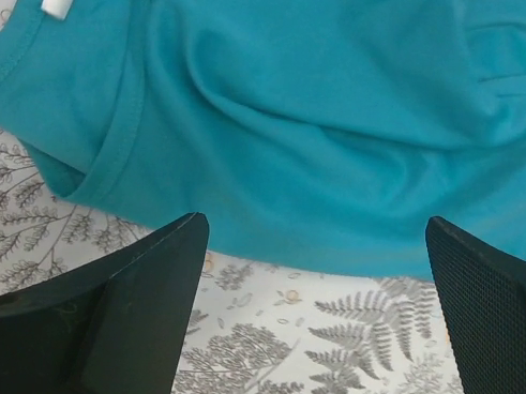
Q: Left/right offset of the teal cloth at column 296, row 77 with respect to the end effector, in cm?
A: left by 1.2
